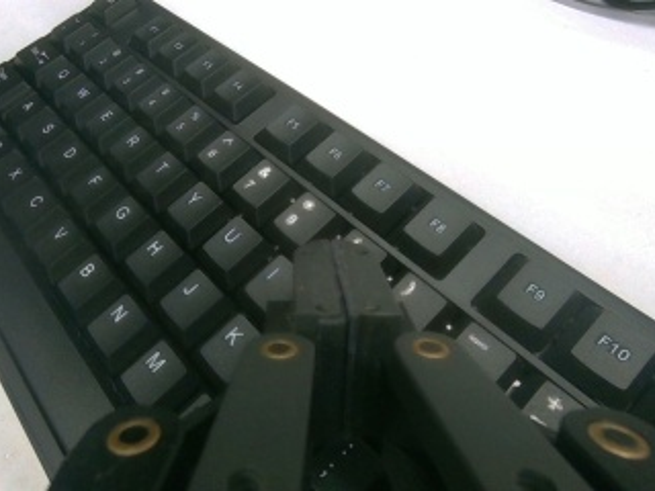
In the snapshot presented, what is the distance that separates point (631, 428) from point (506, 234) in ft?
0.223

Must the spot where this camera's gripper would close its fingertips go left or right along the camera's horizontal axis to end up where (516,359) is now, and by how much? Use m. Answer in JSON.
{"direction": "right", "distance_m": 0.043}

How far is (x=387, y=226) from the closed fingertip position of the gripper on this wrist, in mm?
23

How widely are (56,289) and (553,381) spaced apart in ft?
0.441

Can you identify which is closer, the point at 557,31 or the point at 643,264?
the point at 643,264

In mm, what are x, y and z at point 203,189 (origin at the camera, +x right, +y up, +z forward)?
(-38, 17, 133)

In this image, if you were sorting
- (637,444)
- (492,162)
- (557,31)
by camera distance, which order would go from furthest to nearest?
(557,31) > (492,162) > (637,444)

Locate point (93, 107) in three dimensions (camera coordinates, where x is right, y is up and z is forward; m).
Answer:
(-0.088, 0.052, 0.159)

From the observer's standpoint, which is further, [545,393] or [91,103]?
[91,103]

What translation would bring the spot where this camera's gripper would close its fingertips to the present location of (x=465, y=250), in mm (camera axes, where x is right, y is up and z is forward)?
(36, 5, 6)

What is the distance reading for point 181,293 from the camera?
0.387 feet

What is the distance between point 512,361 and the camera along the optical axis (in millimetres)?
102

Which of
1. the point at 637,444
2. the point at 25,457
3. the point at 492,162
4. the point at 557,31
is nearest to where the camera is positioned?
the point at 637,444

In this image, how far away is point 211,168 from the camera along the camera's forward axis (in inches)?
5.38

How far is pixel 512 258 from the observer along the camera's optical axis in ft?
0.380

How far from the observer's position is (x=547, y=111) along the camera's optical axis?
0.166m

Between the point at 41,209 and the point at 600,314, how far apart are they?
16.1cm

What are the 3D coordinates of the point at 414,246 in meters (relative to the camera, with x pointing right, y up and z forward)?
(0.022, 0.000, 0.119)

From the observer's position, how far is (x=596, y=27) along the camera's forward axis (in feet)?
0.609

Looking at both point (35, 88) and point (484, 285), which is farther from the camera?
point (35, 88)

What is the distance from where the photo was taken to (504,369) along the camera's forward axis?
0.332 feet

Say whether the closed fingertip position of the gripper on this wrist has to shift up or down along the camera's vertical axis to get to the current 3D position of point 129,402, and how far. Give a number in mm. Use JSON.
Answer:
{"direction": "down", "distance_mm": 34}

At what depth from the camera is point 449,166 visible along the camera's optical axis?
0.158 m

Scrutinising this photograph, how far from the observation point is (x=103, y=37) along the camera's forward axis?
0.179 metres

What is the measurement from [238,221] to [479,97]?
107 millimetres

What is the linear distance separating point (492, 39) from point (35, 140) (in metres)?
0.183

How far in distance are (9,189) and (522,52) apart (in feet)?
0.654
